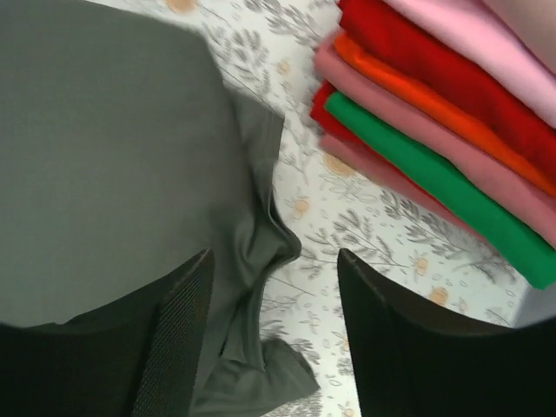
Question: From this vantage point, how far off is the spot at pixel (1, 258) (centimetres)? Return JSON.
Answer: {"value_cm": 29.6}

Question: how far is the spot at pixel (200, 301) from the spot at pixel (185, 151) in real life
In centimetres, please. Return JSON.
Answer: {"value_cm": 22.6}

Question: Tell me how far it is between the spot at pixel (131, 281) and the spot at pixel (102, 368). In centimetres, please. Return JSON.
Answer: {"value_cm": 27.4}

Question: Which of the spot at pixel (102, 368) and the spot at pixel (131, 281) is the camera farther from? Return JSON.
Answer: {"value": "spot at pixel (131, 281)"}

